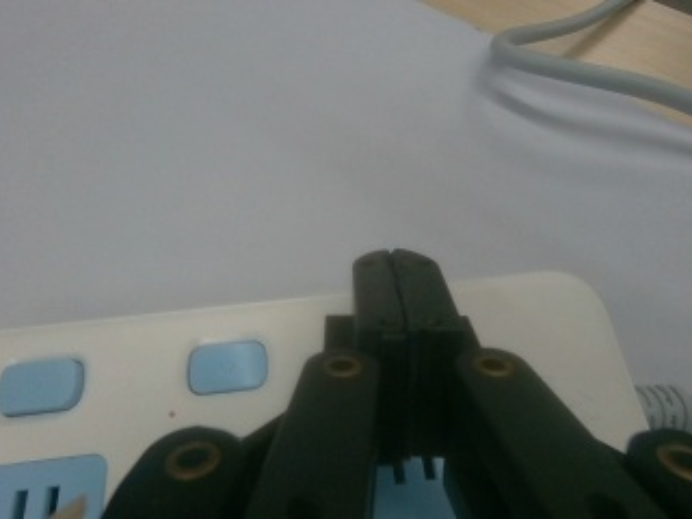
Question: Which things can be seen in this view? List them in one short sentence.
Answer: There is a black gripper, a white power strip with blue parts, a grey cable, and a pale surface with some wood showing.

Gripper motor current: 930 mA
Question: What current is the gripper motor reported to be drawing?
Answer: 930 mA

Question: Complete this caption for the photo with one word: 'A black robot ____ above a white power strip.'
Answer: Gripper

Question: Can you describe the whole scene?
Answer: A black gripper with its fingers together reaches over a white power strip that has light blue buttons and sockets. The strip rests on a plain, pale greyish surface. A grey cable curves across the top right corner, where some light wood is visible.

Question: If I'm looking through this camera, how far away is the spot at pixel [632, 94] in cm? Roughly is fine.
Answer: 16

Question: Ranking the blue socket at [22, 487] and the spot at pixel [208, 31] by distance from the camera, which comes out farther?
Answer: spot at pixel [208, 31]

